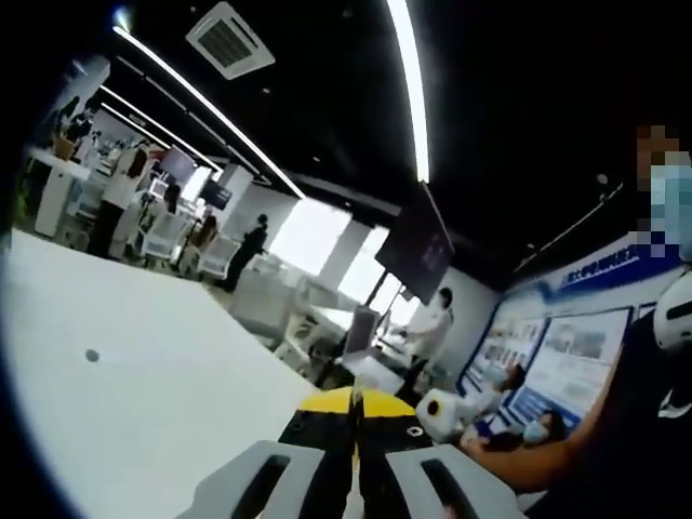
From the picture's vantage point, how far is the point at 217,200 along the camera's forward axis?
2906 millimetres

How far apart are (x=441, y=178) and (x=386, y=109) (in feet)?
3.689

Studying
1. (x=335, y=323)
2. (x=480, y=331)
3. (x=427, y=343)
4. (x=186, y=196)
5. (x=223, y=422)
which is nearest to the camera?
(x=223, y=422)

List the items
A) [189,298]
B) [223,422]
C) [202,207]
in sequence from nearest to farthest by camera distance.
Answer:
[223,422] < [189,298] < [202,207]

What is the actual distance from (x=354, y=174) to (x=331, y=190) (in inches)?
30.76

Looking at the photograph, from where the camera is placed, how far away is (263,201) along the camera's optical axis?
5.596 metres

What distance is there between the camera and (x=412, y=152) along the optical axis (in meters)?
2.462

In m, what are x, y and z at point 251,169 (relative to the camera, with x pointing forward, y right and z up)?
(5.234, -2.908, 3.108)

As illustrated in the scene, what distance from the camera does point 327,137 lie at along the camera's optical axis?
2.867m

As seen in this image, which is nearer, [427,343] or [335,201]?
[427,343]

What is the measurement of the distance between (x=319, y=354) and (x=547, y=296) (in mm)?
2734

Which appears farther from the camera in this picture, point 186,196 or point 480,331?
point 186,196

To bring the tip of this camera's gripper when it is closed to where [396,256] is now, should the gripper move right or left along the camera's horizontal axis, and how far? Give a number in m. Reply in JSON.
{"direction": "right", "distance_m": 0.143}

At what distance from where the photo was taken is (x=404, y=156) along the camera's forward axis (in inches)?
102.12

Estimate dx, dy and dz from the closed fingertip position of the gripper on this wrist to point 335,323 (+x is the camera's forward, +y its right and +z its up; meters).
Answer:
(2.022, -0.204, -0.341)

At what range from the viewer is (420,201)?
0.783 m

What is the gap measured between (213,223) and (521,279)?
4.951 m

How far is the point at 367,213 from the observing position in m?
4.845

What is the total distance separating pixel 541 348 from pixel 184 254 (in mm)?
4619

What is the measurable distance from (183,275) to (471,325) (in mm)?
5097

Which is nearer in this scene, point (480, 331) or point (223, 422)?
point (223, 422)

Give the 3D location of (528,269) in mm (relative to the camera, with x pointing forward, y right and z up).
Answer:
(2991, 2797, 211)

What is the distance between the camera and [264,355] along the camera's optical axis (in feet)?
2.608

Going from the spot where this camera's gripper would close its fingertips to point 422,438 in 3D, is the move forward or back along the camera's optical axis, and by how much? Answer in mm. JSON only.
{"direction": "back", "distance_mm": 65}

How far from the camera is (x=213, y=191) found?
2.757 meters

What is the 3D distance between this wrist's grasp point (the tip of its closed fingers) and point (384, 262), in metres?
0.676

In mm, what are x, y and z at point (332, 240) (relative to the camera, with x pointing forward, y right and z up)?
(5188, -574, 964)
